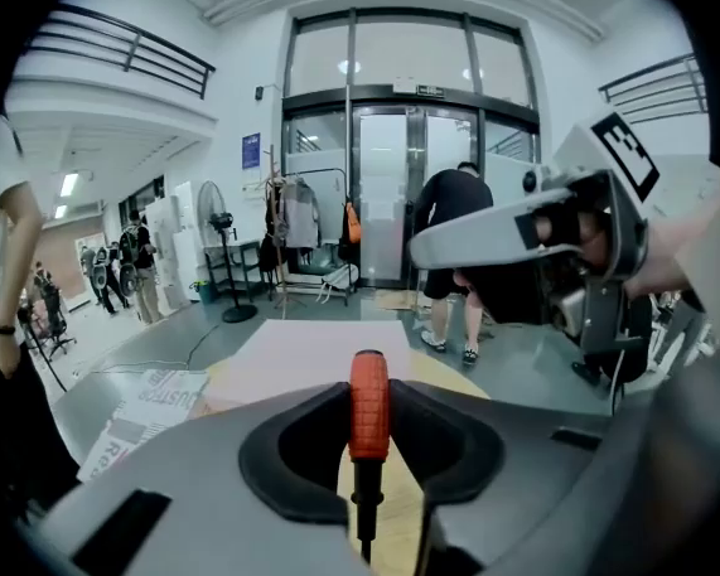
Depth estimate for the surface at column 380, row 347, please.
About 331 mm.

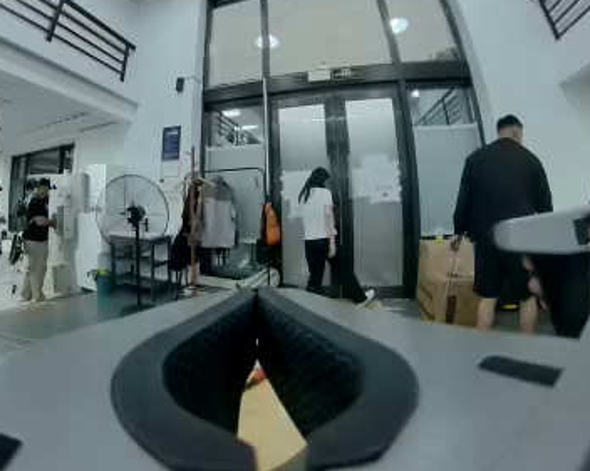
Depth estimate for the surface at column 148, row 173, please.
About 2920 mm.

